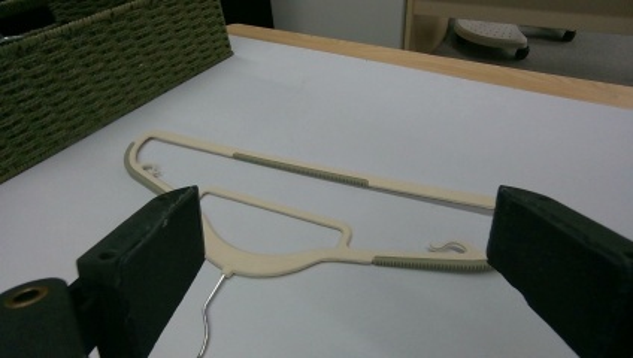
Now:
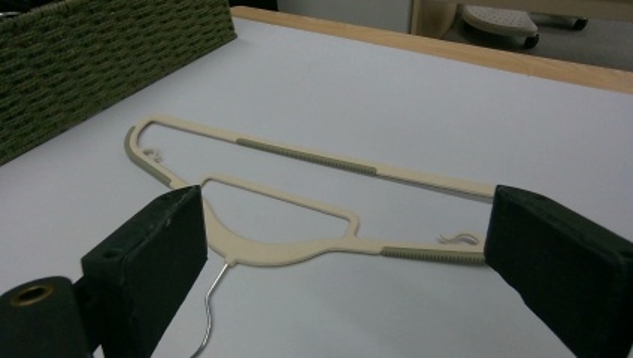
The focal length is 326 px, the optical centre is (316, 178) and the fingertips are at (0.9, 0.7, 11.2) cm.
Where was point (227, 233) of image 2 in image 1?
[224, 245]
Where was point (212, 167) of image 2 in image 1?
[209, 181]
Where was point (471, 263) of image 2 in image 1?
[460, 270]
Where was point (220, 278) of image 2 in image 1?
[217, 288]
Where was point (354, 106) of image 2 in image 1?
[347, 120]
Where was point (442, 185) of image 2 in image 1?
[432, 196]
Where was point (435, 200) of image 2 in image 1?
[424, 210]
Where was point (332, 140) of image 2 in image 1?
[325, 154]
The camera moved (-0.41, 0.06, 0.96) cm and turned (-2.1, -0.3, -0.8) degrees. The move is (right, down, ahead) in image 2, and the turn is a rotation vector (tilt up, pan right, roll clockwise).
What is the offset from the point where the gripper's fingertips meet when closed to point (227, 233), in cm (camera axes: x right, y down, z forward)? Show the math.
Same point in image 1: (224, 245)
Lens distortion: small
With the camera's turn undone = (224, 245) rotated by (2.1, 0.3, 0.8) degrees = (226, 231)
Shift in y = 231 − 233 = -2 px, too small to triangulate
Estimated depth ≈ 25.4 cm
Right of the camera = (x − centre x) × depth ÷ focal length = (227 − 316) × 25.4 ÷ 326 = -6.9 cm
Down from the camera = (y − centre y) × depth ÷ focal length = (233 − 178) × 25.4 ÷ 326 = 4.3 cm
From the fingertips = (right, down, depth) − fingertips = (-6.9, 4.3, 25.4) − (0.9, 0.7, 11.2) = (-7.8, 3.6, 14.2) cm
Would closing now pinch that exact spot? no
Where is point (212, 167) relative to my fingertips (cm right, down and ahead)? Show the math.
Same point in image 1: (209, 181)
Lens distortion: small
With the camera's turn undone = (209, 181) rotated by (2.1, 0.3, 0.8) degrees = (211, 168)
Shift in x = 211 − 212 = -1 px, too small to triangulate
Estimated depth ≈ 31.4 cm
Right of the camera = (x − centre x) × depth ÷ focal length = (212 − 316) × 31.4 ÷ 326 = -10.0 cm
Down from the camera = (y − centre y) × depth ÷ focal length = (167 − 178) × 31.4 ÷ 326 = -1.1 cm
From the fingertips = (right, down, depth) − fingertips = (-10.0, -1.1, 31.4) − (0.9, 0.7, 11.2) = (-10.9, -1.8, 20.2) cm
Would closing now pinch that exact spot? no
